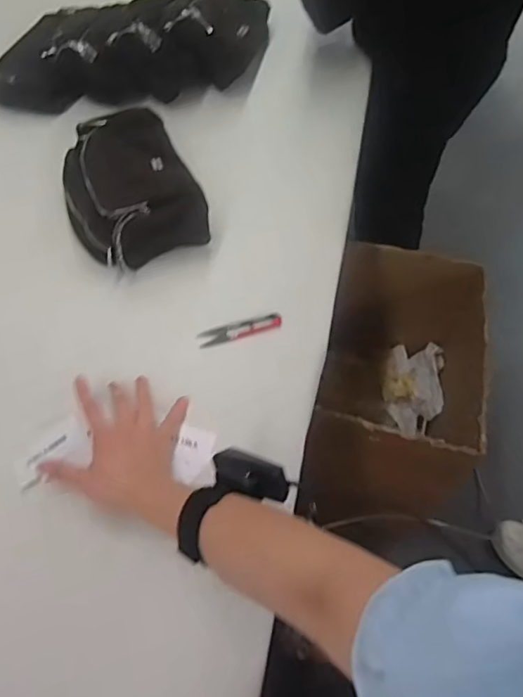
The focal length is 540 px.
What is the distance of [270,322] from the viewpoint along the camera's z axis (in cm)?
70.0

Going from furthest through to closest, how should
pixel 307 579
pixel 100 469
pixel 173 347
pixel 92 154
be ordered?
1. pixel 92 154
2. pixel 173 347
3. pixel 100 469
4. pixel 307 579

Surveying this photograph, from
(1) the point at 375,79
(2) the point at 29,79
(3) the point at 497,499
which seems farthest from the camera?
(3) the point at 497,499

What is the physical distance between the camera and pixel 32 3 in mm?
1199

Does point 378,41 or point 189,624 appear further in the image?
point 378,41

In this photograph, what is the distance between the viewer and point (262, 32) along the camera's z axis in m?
1.047

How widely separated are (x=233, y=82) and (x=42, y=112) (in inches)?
14.61

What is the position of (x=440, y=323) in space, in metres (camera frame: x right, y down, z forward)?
(0.400, -0.067, 1.326)

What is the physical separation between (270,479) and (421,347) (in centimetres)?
102.6

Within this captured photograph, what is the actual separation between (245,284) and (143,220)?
16.3 centimetres

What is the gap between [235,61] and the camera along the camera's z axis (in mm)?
991

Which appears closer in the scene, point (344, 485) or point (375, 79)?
point (344, 485)

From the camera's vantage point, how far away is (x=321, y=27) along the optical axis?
1092mm

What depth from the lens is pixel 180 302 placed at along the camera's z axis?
0.736 metres

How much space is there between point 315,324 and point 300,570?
1.287 feet

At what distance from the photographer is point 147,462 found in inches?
22.20

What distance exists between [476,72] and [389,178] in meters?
0.267

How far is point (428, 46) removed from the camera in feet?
3.547

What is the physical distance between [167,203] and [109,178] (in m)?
0.117

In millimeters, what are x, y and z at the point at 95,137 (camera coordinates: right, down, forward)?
(-266, -339, 813)

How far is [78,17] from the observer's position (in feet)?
3.101

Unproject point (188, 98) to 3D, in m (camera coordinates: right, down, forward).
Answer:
(-0.142, -0.480, 0.990)

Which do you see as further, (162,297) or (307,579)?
(162,297)
